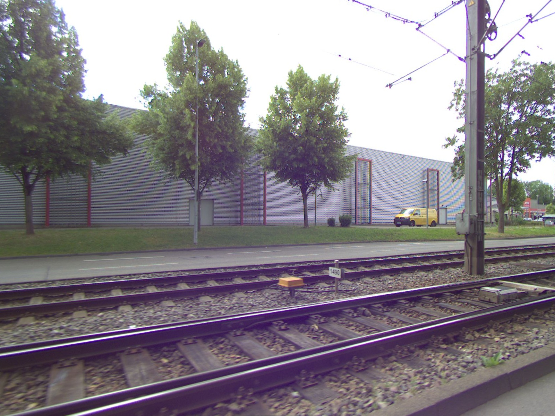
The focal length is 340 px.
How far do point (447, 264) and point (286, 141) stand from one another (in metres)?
18.0

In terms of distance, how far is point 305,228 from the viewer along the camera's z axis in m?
25.6

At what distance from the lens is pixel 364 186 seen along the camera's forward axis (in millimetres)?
41220

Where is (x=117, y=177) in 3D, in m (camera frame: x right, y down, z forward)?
(-12.33, -2.25, 26.26)

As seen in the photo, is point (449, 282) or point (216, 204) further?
point (216, 204)

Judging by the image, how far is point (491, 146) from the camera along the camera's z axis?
2860 cm

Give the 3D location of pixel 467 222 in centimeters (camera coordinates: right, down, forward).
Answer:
(476, 33, 859)

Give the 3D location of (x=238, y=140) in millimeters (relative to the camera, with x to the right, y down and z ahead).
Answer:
(-2393, -3962, 20911)

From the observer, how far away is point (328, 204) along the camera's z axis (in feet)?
126

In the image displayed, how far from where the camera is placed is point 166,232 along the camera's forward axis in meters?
20.5

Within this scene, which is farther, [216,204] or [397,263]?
[216,204]

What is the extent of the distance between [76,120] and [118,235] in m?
6.59

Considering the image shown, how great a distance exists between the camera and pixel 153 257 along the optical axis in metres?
12.6

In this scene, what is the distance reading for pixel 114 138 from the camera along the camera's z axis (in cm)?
1946

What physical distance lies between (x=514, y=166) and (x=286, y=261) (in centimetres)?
2789

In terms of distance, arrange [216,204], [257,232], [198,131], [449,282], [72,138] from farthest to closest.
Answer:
[216,204], [257,232], [198,131], [72,138], [449,282]

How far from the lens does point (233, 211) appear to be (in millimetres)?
31761

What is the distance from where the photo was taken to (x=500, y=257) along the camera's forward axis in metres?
11.4

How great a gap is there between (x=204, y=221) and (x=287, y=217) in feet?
29.1

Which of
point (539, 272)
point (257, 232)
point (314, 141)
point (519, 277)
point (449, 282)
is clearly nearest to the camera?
point (449, 282)

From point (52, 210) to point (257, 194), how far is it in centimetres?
1672

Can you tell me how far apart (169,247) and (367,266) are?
40.5 ft

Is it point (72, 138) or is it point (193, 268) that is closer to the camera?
point (193, 268)
